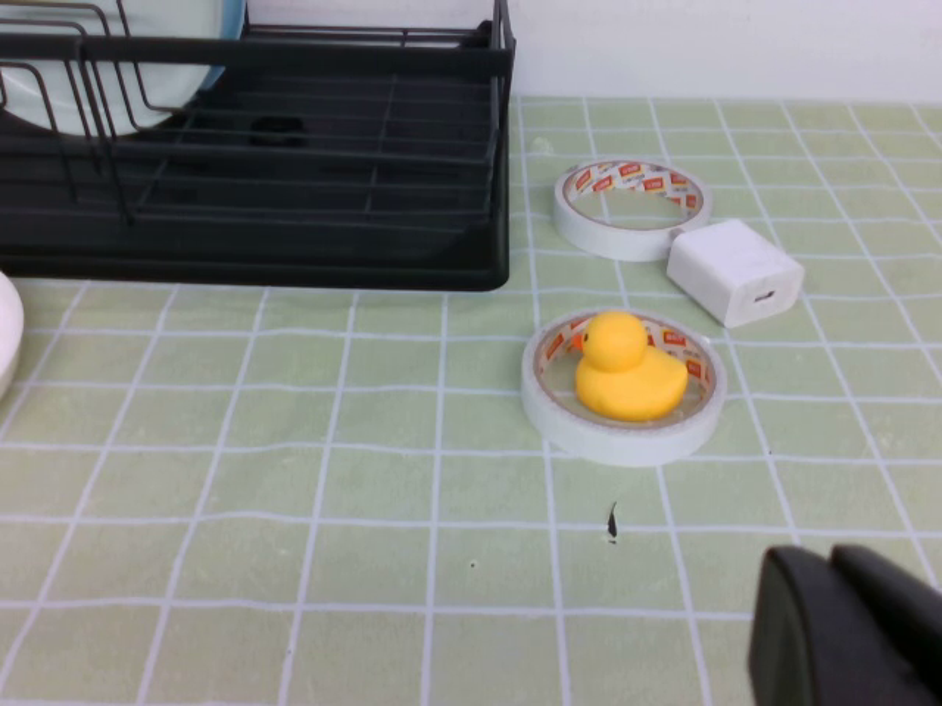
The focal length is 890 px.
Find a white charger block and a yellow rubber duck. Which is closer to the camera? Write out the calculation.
White charger block: pixel (735, 271), depth ≈ 45.7 cm
Yellow rubber duck: pixel (629, 366), depth ≈ 40.7 cm
Depths: 40.7 < 45.7
Closer to the camera: yellow rubber duck
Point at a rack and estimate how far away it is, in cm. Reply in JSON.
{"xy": [265, 161], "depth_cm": 52.8}
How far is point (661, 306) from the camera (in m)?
0.483
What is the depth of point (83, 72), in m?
0.428
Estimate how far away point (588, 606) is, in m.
0.340
